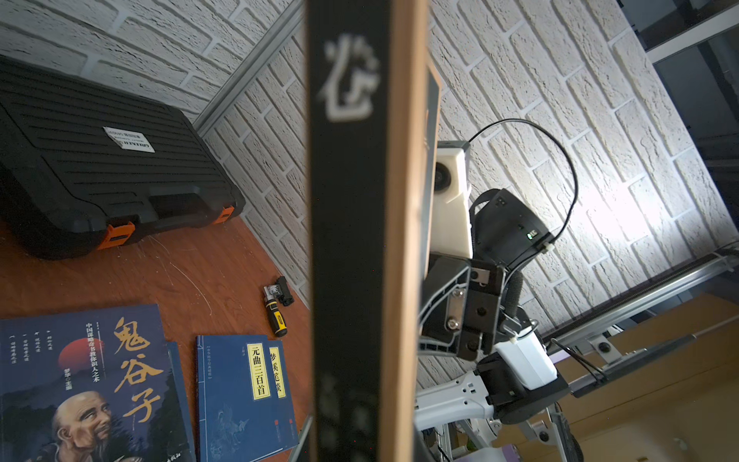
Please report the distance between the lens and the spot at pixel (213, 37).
Around 53.7 centimeters
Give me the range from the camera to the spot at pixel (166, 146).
Around 49.8 centimeters
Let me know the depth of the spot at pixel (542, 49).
Around 54.6 centimeters
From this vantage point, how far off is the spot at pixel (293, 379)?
Around 54.2 centimeters
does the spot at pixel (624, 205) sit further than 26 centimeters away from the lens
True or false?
True
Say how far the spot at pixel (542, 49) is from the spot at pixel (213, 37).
Around 69.0 centimeters
